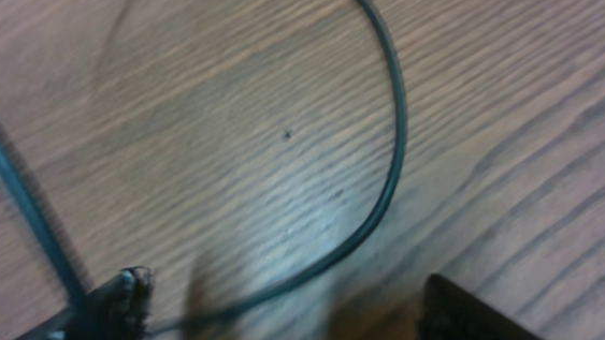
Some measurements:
Is the point at (281, 238) out past 20 cm from the camera?
no
camera to the point at (391, 47) distance pls
Answer in a sentence.
The estimated depth of the point at (391, 47) from the camera is 15.0 cm.
distance camera the point at (599, 272)
Answer in a sentence.
The point at (599, 272) has a depth from the camera of 11.4 cm.
Is the point at (358, 5) in excess of 30 cm from the lens?
no
How far back from the lens is the point at (544, 263)? Answer in a sentence.
From where the picture was taken, the point at (544, 263) is about 11.7 cm away.
Depth to the point at (82, 68), please. Answer in a sentence.
The depth at the point at (82, 68) is 17.4 cm.
